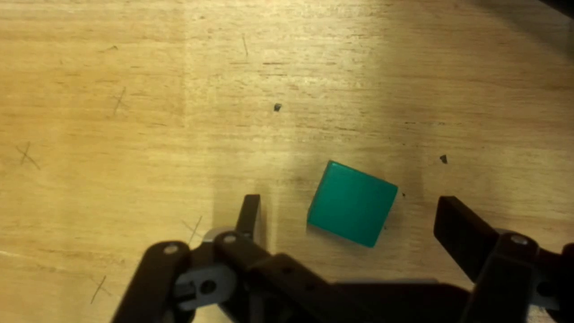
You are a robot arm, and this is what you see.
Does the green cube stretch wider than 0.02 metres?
Yes
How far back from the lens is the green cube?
0.144 metres
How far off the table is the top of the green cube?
0.029 metres
